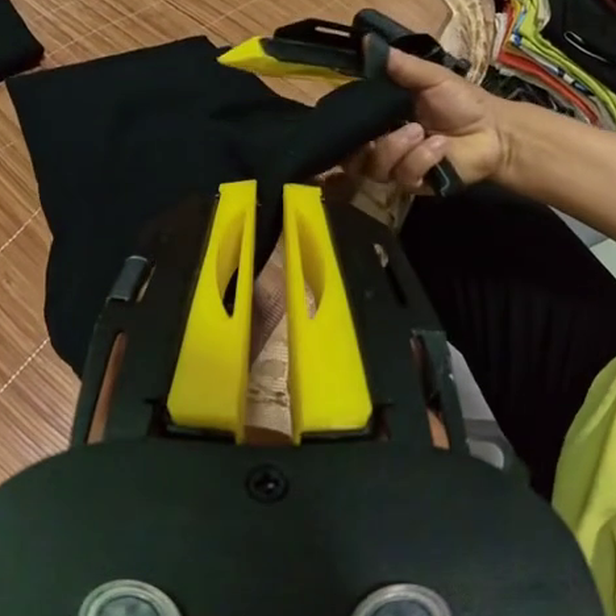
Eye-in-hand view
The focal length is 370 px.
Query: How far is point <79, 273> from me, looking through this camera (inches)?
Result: 9.8 in
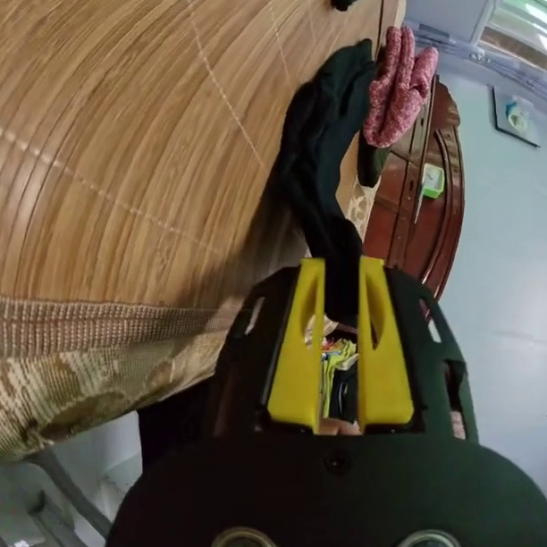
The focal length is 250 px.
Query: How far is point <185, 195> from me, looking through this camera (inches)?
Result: 4.9 in
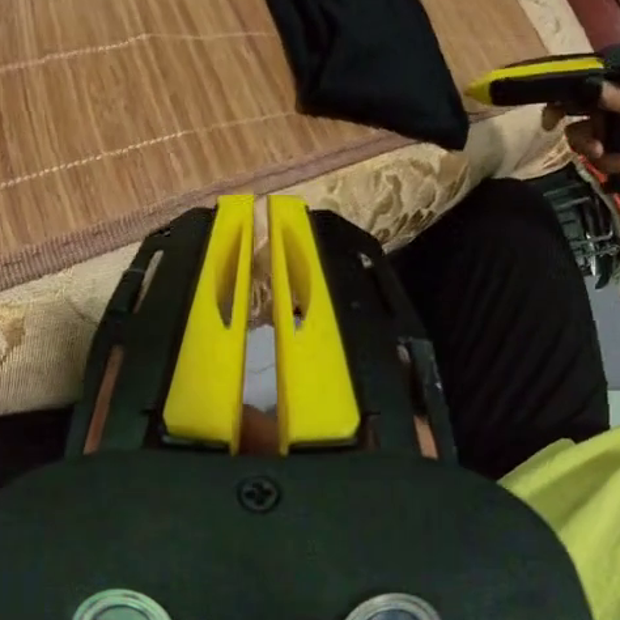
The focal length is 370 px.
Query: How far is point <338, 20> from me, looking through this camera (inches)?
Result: 10.1 in
